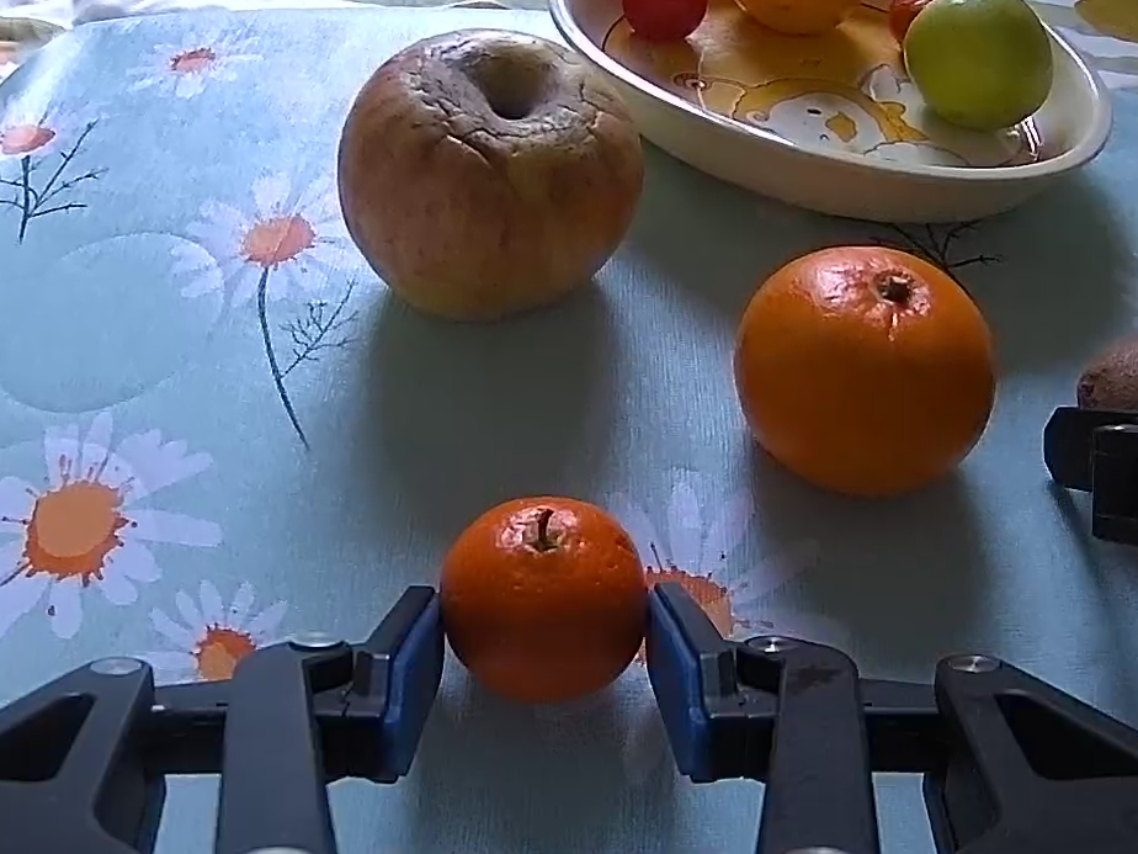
To carry something from the green fruit located at column 976, row 48 over to the tan apple, which direction in the camera image does the arm travel, right or left?
Answer:
Left
If this image had been mistakenly mirrored left-to-right, on which side of the green fruit located at column 976, row 48 would the tan apple appear, left or right?
Answer:
Right
